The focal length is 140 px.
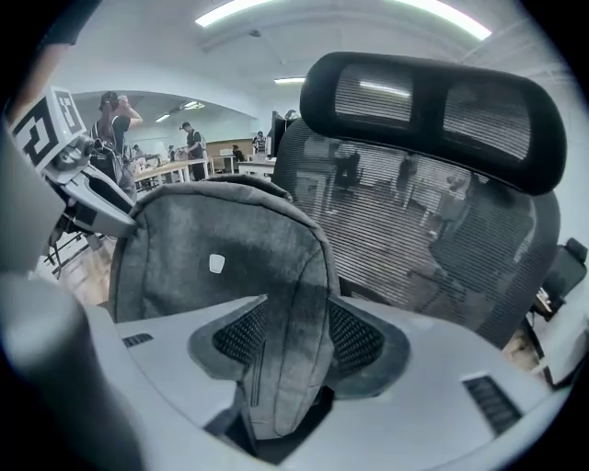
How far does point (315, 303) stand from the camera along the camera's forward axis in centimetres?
14.1

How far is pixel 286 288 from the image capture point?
0.502ft

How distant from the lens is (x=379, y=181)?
172 mm

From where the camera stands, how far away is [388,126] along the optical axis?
0.14 m

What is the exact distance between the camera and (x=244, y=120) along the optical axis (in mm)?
4202

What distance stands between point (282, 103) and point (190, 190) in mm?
5715

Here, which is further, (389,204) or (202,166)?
(202,166)

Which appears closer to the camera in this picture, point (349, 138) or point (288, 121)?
point (349, 138)

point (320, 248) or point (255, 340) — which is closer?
point (255, 340)

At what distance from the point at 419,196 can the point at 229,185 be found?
236mm

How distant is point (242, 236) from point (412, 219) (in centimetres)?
21.0

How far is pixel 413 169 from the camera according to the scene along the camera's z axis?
145 millimetres

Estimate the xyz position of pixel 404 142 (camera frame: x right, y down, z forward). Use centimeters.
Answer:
(14.4, -11.9, 14.2)

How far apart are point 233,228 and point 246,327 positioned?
109 millimetres

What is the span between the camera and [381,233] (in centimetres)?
17.0

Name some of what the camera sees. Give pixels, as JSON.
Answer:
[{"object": "black mesh office chair", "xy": [433, 212]}]

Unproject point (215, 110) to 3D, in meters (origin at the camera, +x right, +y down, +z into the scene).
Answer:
(-3.128, -4.529, 3.818)

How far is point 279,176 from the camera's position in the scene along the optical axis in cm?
26.9
